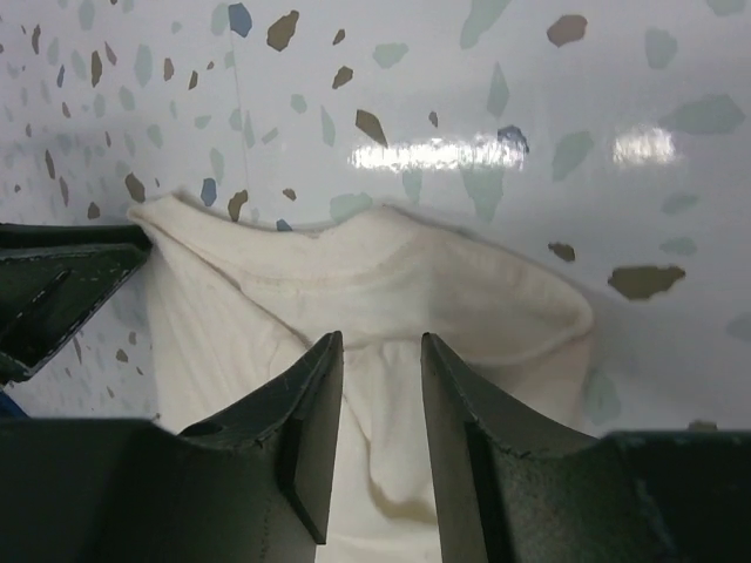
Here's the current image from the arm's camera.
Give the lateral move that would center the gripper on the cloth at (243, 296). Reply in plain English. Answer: The lateral offset of the cloth from the gripper fingertips is 6.9 cm left.
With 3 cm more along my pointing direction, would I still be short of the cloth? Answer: Yes
